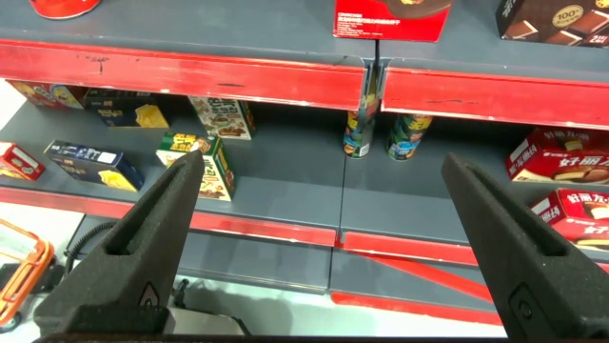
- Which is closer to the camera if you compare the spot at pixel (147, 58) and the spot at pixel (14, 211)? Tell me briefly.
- Going with the spot at pixel (147, 58).
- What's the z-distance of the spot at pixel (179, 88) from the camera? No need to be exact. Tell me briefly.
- Its depth is about 306mm.
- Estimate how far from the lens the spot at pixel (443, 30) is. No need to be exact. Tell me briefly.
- 297mm or so.
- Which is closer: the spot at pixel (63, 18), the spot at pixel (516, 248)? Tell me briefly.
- The spot at pixel (516, 248), I think.
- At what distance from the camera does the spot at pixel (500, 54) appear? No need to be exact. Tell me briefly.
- Depth: 278mm.
